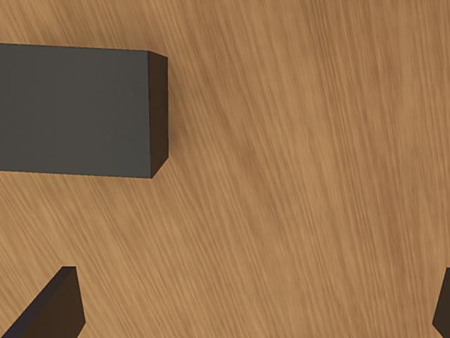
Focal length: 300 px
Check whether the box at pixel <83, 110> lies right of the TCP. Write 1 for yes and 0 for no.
0

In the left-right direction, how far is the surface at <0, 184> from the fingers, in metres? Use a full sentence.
The lateral shift required before the jaws line up with the surface at <0, 184> is 0.19 m left.

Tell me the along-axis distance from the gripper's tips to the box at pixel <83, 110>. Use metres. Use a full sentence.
The fingertips would draw level with the box at pixel <83, 110> after a forward move of 0.10 m.

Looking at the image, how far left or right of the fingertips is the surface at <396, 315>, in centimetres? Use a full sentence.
The lateral offset of the surface at <396, 315> from the gripper fingertips is 15 cm right.

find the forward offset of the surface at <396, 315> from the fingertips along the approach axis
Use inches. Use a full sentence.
Only counting the approach direction, the surface at <396, 315> is forward of the fingertip plane by 6 in.

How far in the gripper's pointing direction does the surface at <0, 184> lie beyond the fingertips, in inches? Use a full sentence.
The forward distance from the fingertips along the gripper's pointing direction to the surface at <0, 184> is 6 in.

